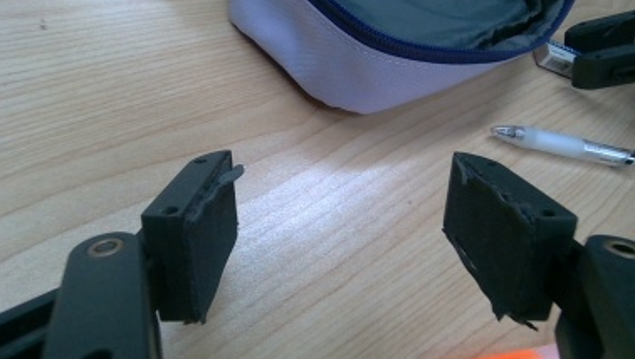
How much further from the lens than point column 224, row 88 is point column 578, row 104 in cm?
7.3 cm.
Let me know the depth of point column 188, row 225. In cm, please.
6.6 cm.
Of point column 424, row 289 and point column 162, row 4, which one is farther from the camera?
Point column 162, row 4.
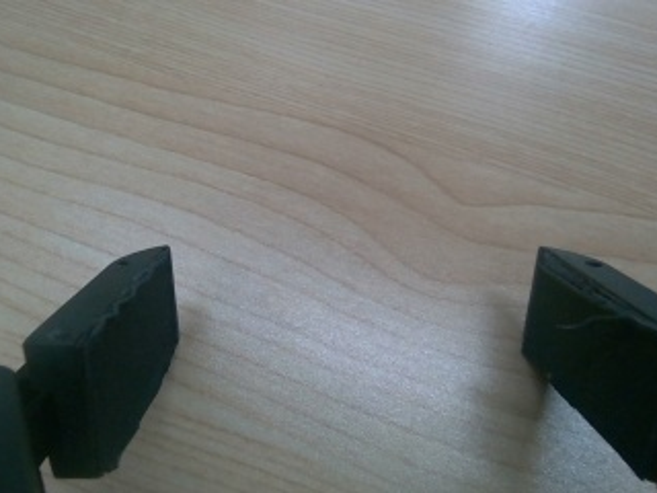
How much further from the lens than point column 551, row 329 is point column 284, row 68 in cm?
6.3 cm.
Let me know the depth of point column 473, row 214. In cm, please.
12.0 cm.
